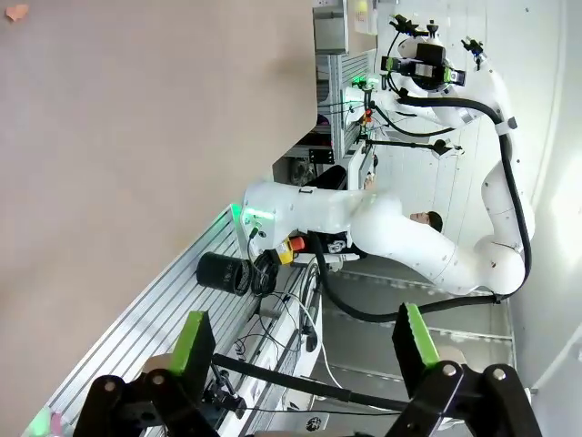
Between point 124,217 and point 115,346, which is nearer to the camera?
point 124,217

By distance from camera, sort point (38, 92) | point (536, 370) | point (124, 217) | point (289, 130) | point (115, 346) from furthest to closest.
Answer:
point (536, 370) > point (289, 130) > point (115, 346) > point (124, 217) > point (38, 92)

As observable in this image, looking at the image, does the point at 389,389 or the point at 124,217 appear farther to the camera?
the point at 389,389

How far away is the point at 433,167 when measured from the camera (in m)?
2.736

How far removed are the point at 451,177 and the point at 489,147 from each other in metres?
0.456

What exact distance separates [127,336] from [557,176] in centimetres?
333.5

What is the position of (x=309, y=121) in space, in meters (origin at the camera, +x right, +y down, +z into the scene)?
(0.035, -0.332, 0.921)

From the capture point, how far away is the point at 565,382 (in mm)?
1734

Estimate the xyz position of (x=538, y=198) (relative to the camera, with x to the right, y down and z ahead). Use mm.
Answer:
(2427, -366, 2676)

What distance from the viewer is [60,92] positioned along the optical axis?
0.216 m

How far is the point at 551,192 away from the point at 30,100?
11.408 feet

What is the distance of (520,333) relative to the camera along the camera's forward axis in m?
2.676

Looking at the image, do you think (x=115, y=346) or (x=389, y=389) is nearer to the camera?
(x=115, y=346)

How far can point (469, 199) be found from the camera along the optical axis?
2.785 meters

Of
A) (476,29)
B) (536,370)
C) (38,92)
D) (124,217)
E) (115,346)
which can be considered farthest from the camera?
(536,370)

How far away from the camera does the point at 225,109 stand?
1.627ft

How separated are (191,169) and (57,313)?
0.261 m

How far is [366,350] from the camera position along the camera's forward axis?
2.775 meters

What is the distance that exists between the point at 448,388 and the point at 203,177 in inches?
17.18

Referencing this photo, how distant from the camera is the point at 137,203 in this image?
339mm

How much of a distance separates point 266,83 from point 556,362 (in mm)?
2885

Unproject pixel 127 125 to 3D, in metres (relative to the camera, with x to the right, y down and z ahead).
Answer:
(-0.181, -0.117, 0.306)

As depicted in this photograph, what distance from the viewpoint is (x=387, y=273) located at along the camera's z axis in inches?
128.04
